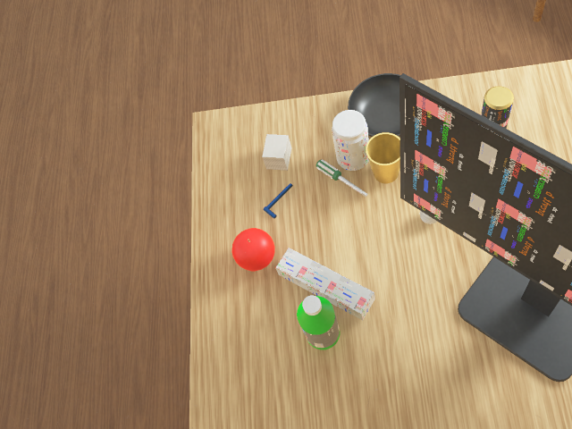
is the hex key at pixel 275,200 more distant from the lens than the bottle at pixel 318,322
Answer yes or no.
yes
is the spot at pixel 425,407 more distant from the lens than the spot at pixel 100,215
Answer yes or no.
no
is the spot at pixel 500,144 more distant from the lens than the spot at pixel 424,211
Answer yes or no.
no
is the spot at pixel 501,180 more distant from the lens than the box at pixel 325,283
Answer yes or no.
no
